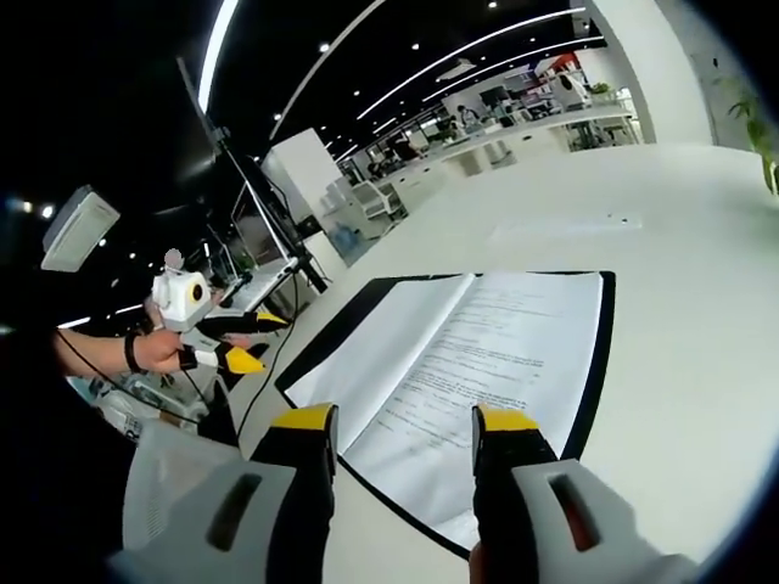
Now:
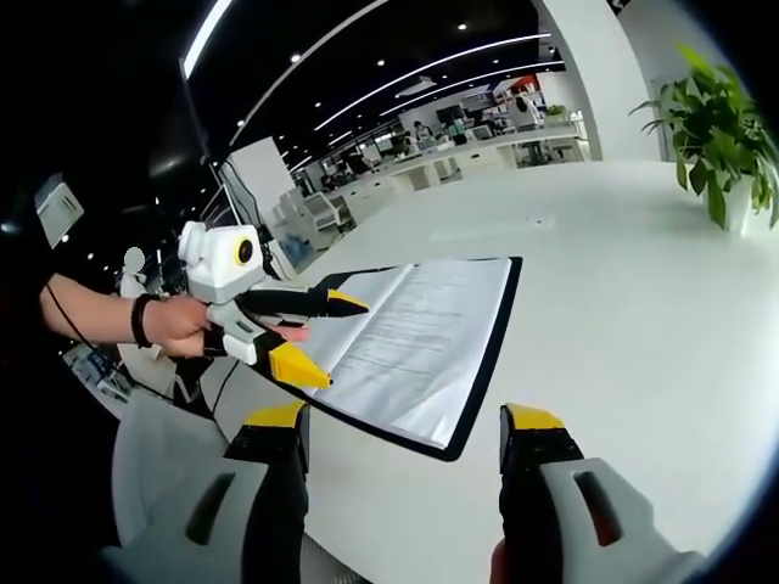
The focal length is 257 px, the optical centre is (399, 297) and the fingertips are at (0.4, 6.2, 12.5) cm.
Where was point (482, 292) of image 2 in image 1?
[571, 321]
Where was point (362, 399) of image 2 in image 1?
[403, 479]
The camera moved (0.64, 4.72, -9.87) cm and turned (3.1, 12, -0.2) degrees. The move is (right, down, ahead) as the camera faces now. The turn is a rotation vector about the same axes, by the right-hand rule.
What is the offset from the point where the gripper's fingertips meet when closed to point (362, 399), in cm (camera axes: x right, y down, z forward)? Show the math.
Same point in image 1: (403, 479)
Lens distortion: too large to triangulate
Estimated depth ≈ 26.5 cm
Right of the camera ≈ -4.1 cm
Down from the camera ≈ 11.2 cm
From the fingertips = (right, down, depth) - fingertips = (-4.1, 11.2, 26.5) - (0.4, 6.2, 12.5) = (-4.5, 5.0, 14.0) cm
If I closed now, would that point be between the fingertips? no
